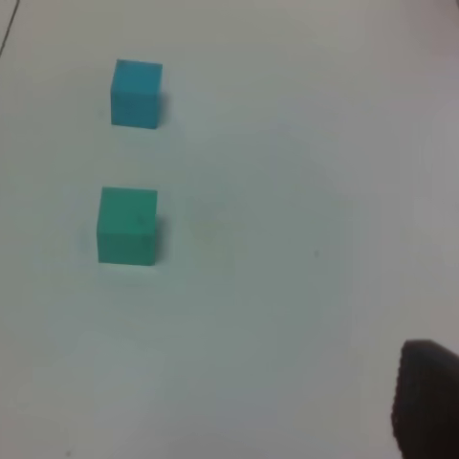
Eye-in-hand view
How long is a straight line from the fingertips to the blue cube @ <137, 81> (cm)? Leave out the unit.
40.0
I need to know whether the teal-green cube @ <128, 209> is less than 20 cm from the hand's fingertips. Answer yes or no.
no
